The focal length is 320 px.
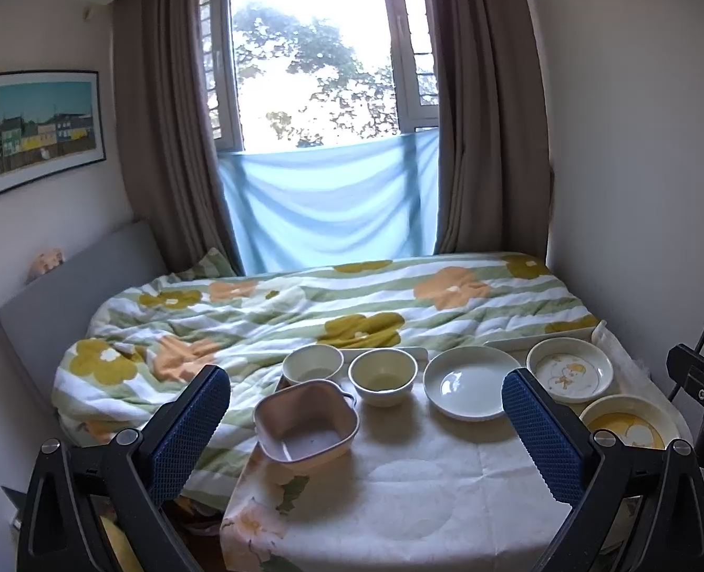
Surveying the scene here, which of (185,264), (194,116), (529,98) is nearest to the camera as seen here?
(529,98)

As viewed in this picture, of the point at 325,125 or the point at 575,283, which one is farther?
the point at 325,125

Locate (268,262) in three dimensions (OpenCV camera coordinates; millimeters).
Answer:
(-452, -124, 1709)

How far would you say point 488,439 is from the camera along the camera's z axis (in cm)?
40.6

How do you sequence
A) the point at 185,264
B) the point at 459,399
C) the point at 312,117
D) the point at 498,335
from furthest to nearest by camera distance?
the point at 185,264, the point at 312,117, the point at 498,335, the point at 459,399

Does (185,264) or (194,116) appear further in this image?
(185,264)

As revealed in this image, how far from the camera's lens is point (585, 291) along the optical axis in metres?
1.011

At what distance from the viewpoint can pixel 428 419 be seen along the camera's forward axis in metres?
0.465

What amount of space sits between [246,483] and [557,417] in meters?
0.447

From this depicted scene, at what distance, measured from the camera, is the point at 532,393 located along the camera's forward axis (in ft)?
0.282

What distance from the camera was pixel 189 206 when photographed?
4.794ft

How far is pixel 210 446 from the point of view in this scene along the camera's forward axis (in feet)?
2.082

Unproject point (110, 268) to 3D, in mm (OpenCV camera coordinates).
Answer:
(-1068, -67, 1123)

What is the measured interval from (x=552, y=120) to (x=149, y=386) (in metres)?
1.803

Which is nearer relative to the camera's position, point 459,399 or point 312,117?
point 459,399

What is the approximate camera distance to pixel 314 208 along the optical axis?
5.155ft

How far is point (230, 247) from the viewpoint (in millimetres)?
1632

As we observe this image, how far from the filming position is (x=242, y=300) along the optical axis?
48.07 inches

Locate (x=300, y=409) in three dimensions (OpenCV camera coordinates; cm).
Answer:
(-8.3, 19.5, 47.8)

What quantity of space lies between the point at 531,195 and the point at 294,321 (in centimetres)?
114.3

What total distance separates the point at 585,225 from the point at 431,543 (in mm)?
1186

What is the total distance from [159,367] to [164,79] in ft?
4.209

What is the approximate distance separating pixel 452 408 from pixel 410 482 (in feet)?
0.486
